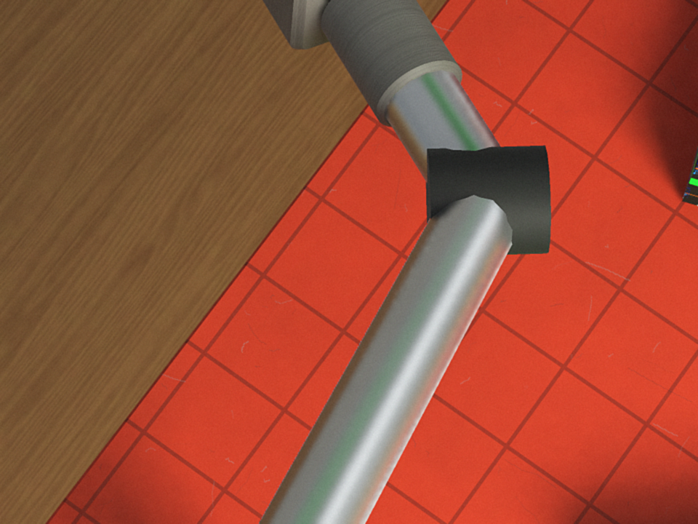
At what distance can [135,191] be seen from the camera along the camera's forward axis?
7.908ft

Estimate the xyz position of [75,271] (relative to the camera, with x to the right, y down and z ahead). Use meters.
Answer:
(-0.248, 0.009, 2.389)

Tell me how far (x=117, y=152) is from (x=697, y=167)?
38.07 inches

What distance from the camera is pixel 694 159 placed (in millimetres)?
1595

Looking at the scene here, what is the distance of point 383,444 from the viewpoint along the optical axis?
3.882 ft

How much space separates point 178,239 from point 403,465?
874mm

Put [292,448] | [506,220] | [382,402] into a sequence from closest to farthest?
1. [382,402]
2. [506,220]
3. [292,448]

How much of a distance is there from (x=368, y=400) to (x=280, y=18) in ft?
0.90

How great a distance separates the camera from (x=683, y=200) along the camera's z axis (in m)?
1.60

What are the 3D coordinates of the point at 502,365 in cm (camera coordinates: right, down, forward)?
(9.2, 6.2, 157.3)

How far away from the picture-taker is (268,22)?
2.46 m

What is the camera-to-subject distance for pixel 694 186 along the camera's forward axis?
1.57 meters

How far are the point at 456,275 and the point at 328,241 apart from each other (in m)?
0.35

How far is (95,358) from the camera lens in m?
2.37

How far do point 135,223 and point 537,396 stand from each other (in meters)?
0.90

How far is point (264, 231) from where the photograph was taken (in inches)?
94.49

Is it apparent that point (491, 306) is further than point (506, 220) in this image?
Yes

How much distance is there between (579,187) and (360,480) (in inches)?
18.90

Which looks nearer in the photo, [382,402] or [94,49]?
[382,402]

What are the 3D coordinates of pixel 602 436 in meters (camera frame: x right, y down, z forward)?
(0.150, 0.103, 1.561)

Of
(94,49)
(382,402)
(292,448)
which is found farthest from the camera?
(94,49)

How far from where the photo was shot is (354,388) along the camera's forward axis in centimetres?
119.8

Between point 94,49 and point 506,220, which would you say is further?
point 94,49
